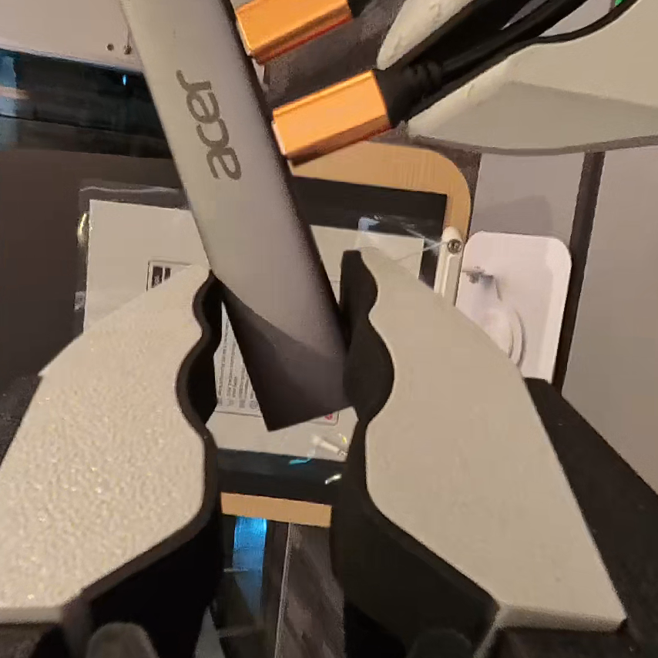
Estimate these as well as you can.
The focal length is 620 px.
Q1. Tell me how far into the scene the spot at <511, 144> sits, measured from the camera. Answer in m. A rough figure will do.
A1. 0.11

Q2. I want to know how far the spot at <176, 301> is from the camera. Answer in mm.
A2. 108

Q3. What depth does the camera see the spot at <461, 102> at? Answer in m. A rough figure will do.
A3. 0.11

